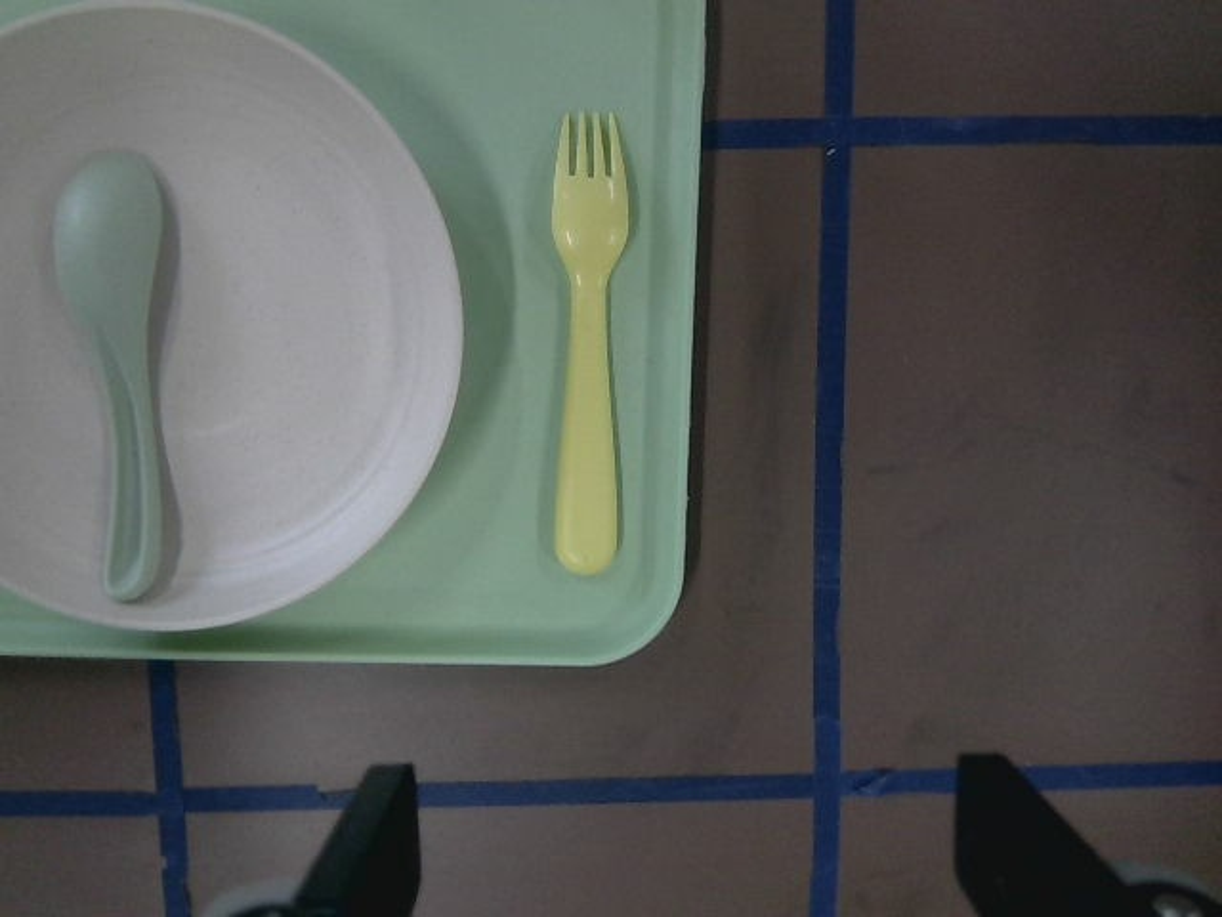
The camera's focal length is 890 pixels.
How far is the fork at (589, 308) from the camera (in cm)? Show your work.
Actual size ≈ 15.8 cm
Edges: (589, 117), (589, 574)
Size in the image = 574 - 117 = 457 px
Distance = focal length × actual size / size in the image = 890 × 15.8 / 457 = 30.8 cm
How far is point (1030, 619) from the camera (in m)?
0.329
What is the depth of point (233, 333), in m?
0.308
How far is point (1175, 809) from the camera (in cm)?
33.9
